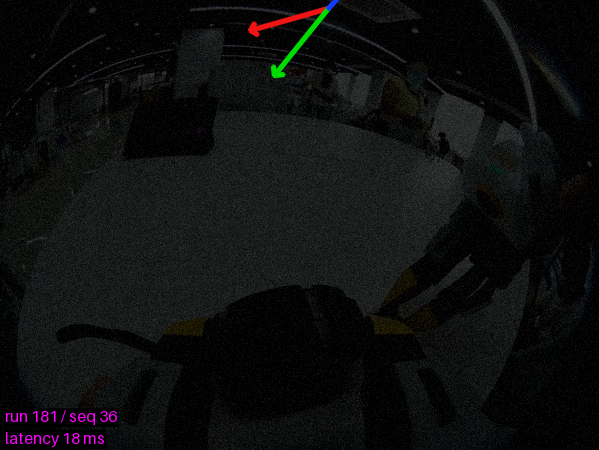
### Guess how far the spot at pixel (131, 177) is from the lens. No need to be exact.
Maybe 278 millimeters.

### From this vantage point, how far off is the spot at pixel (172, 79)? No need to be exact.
Depth: 3193 millimeters.

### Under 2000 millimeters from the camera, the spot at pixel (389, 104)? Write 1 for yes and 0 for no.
1

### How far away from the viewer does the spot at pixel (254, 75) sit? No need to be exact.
849 millimeters from the camera.

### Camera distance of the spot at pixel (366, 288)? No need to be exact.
It's 204 millimeters away.

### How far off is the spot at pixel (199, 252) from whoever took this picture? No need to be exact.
Close to 196 millimeters.

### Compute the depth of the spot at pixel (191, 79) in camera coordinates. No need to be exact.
Somewhere near 3191 millimeters.

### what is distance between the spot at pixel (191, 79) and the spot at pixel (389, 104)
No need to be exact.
The distance is about 4538 millimeters.

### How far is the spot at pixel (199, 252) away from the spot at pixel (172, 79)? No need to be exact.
Just about 5691 millimeters.

